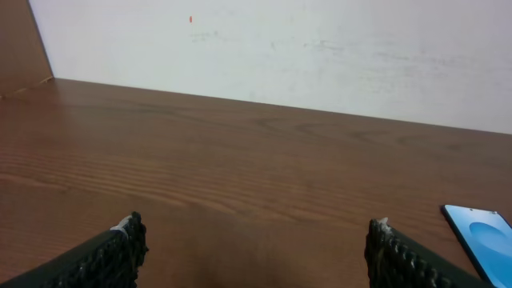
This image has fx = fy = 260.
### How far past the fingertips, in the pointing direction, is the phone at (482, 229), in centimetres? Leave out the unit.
17.3

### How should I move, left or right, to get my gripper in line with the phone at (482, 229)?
right

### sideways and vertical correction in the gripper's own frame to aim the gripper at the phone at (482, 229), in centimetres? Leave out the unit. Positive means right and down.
(28.2, 16.5)

